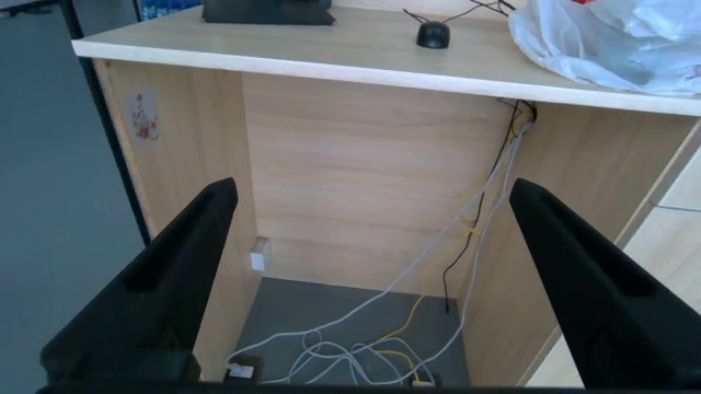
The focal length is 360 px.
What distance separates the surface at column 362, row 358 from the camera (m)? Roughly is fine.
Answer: Roughly 1.07 m.
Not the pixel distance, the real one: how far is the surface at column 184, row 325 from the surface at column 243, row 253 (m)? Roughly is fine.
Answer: Roughly 0.99 m.
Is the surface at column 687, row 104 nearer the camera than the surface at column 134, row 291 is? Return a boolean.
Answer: false
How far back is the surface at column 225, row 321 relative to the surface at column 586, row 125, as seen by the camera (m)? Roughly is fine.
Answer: by 0.35 m
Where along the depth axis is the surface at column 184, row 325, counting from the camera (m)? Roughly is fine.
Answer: Its depth is about 0.09 m.
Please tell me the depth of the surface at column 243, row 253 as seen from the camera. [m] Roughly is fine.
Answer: Maybe 1.03 m.
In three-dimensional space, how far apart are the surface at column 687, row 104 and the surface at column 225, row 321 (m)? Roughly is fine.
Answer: About 1.00 m.
